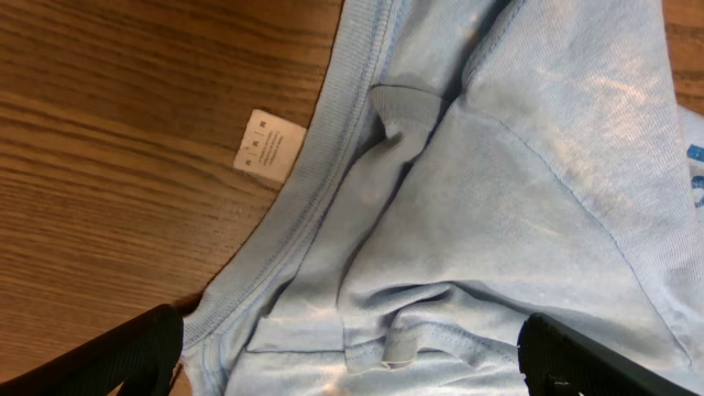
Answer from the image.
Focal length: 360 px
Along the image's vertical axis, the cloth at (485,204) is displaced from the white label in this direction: down.
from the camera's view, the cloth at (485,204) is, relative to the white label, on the right.
